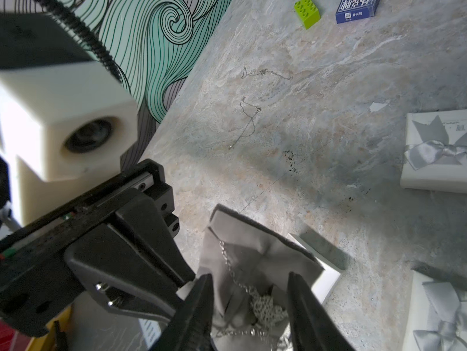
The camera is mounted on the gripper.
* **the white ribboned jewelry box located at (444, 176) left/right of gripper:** right
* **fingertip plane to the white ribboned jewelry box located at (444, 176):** 11.4cm
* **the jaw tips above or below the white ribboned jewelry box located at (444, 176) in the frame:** below
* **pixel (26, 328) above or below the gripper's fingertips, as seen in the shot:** below
